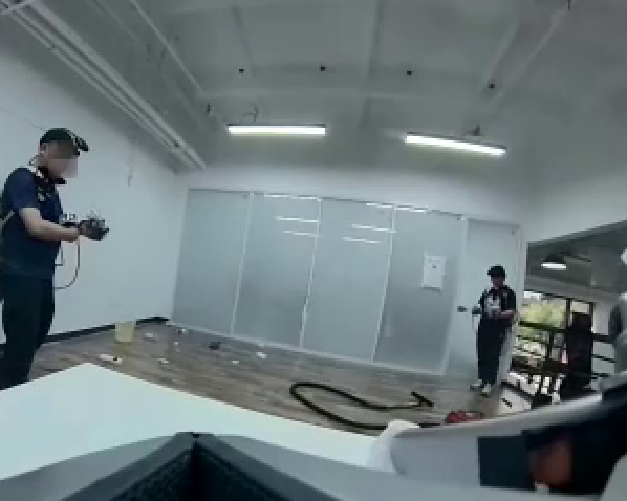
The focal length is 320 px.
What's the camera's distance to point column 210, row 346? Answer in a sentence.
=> Point column 210, row 346 has a depth from the camera of 3.51 m.
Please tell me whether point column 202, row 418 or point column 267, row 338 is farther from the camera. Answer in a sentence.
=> Between point column 202, row 418 and point column 267, row 338, the one lying at greater depth is point column 267, row 338.
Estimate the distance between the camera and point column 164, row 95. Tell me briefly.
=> Point column 164, row 95 is at a depth of 3.59 m.
